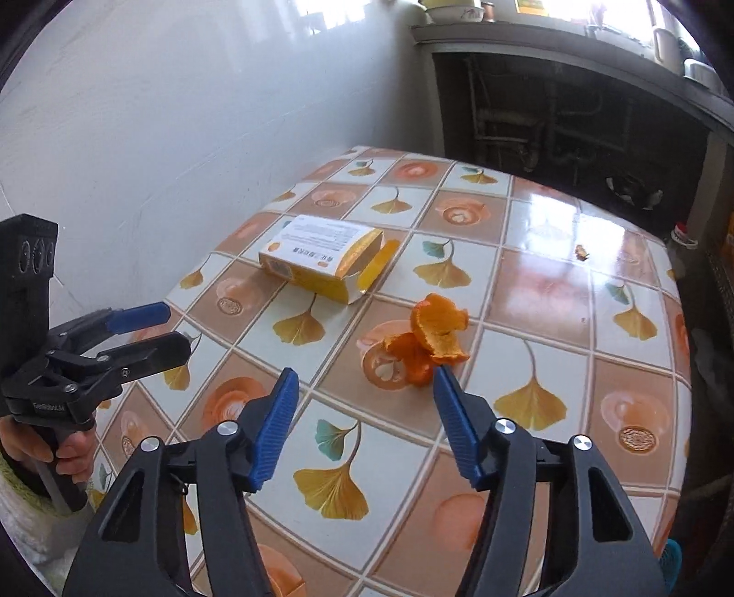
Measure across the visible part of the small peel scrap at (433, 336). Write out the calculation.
Real size: about 6.1 cm
Edge pixels: (400, 360), (467, 313)
Size in pixels = sqrt((467 - 400)^2 + (360 - 313)^2) = 82 px
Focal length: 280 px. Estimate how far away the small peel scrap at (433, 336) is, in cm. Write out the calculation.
Distance from the camera = focal length * real size / size in pixels = 280 * 6.1 / 82 = 20.8 cm
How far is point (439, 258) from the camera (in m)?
0.269
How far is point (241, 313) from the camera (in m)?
0.276
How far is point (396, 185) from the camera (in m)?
0.386
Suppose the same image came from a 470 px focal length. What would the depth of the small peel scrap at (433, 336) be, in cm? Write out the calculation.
Distance from the camera = focal length * real size / size in pixels = 470 * 6.1 / 82 = 35.0 cm
